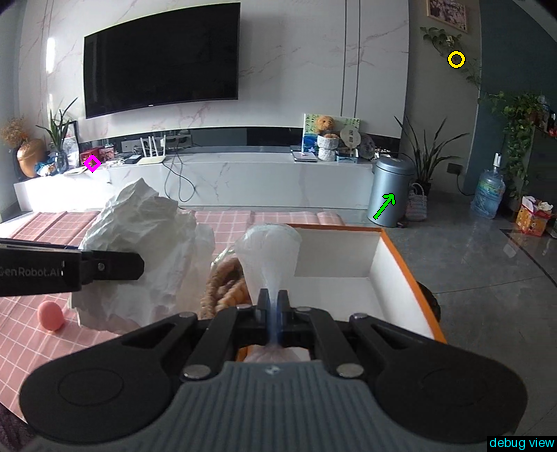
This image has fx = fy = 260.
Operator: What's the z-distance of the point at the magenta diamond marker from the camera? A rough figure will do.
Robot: 1.6m.
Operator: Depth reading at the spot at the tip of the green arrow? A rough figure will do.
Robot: 1.4m.
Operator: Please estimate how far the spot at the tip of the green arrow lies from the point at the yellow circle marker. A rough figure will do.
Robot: 1.4m.
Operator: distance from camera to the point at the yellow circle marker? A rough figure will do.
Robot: 1.3m.
